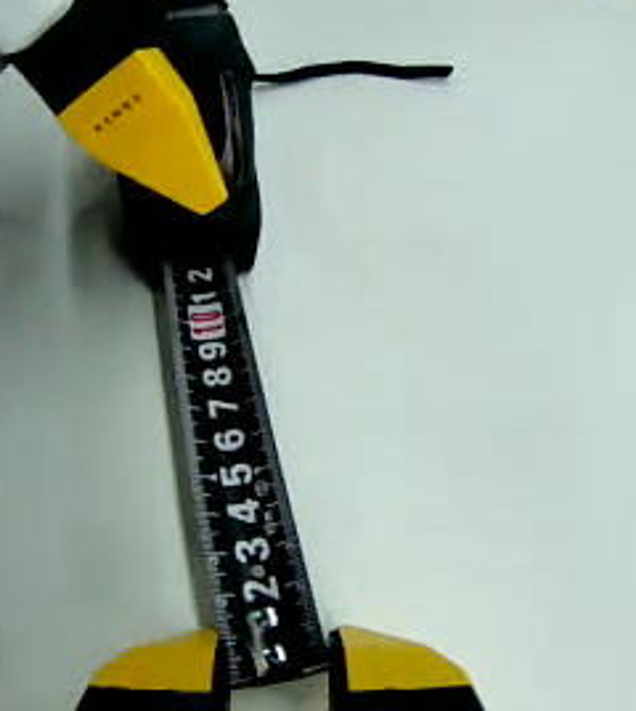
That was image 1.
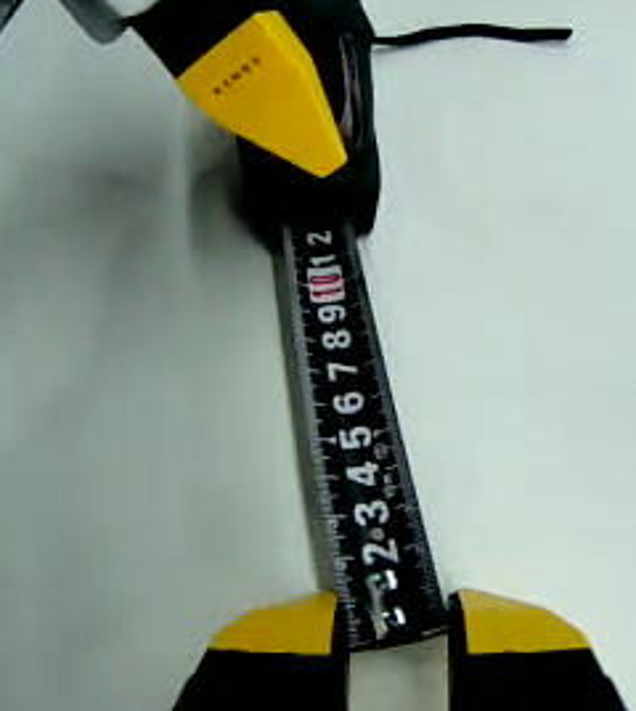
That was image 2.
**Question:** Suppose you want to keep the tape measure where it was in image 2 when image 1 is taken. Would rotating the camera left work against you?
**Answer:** No.

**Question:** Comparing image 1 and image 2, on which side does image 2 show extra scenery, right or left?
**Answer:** Left.

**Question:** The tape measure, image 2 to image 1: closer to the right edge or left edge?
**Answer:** Left edge.

